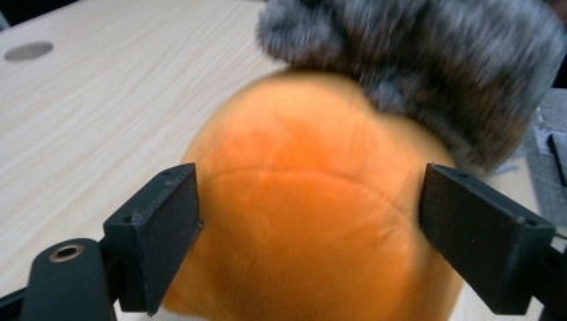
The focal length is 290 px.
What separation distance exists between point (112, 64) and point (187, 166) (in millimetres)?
294

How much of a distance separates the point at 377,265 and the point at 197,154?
70 mm

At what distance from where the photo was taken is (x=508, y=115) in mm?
111

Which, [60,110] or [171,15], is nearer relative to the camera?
[60,110]

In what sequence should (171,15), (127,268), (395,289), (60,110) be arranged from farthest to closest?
(171,15)
(60,110)
(395,289)
(127,268)

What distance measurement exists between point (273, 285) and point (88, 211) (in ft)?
0.52

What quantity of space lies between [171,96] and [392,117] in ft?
0.75

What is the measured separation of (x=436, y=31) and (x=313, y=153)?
0.208 feet

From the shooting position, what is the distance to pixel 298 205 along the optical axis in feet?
0.29

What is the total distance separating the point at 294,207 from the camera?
0.09 m

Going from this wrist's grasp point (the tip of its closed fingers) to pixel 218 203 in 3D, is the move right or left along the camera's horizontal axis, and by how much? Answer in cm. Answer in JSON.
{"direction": "left", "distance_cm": 3.1}

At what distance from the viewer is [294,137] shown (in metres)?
0.09

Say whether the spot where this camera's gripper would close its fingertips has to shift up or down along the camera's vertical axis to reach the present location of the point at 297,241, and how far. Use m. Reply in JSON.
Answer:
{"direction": "down", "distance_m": 0.017}

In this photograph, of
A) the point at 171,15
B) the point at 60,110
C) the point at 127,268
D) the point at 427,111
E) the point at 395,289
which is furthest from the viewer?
the point at 171,15

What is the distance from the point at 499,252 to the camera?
2.53 inches

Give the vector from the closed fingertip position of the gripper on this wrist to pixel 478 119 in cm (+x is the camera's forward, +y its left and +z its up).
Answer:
(0.3, -6.9, 2.4)

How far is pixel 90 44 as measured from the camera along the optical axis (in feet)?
1.15

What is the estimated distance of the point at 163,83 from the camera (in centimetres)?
29.1

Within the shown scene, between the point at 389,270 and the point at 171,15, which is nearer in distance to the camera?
the point at 389,270

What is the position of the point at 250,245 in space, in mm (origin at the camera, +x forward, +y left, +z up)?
(93, 11, -27)

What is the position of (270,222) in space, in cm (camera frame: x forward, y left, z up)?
(9.1, 0.4, -1.9)

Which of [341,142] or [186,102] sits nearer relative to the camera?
[341,142]

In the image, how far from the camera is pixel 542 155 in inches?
45.37

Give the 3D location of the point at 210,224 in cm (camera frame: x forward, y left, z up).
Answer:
(9.8, 2.5, -2.1)

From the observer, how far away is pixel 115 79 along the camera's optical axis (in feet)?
0.97

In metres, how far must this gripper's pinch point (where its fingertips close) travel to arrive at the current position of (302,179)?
0.02

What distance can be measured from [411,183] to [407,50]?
0.05 m
